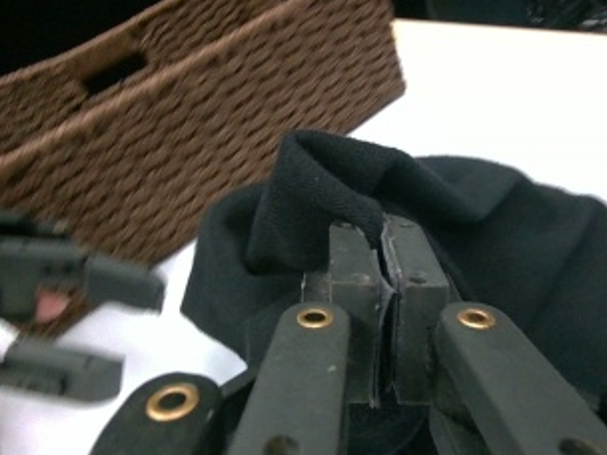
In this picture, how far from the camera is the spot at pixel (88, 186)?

29.7 cm

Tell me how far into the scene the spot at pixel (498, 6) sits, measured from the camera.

142.7 cm

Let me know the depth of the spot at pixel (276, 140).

35.4 cm

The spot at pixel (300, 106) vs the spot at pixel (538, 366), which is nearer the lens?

the spot at pixel (538, 366)

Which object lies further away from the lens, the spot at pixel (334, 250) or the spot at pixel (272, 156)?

the spot at pixel (272, 156)

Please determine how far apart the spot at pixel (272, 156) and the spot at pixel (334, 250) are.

27.5 cm

